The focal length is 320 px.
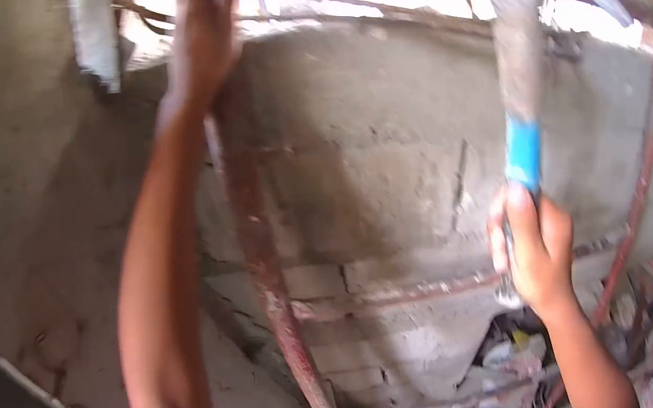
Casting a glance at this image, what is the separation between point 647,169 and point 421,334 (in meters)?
0.62

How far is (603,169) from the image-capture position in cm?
39.8

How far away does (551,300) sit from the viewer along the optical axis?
0.20 meters

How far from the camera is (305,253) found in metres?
0.51

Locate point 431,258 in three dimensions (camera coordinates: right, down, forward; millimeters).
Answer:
(182, 96, 532)

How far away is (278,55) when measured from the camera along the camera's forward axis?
12.31 inches

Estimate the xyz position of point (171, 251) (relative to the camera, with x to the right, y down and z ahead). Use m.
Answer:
(-0.114, 0.033, 0.211)

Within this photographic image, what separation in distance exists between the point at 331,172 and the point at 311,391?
360mm

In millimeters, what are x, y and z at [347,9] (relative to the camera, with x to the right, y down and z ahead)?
(11, -204, 292)

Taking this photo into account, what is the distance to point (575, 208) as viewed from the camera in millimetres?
457

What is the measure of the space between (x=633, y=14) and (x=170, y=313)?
593 millimetres

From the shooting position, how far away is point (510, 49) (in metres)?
0.14

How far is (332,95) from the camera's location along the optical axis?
34.3cm

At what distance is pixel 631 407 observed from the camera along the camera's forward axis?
0.16 metres

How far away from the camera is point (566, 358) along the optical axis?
0.21 metres
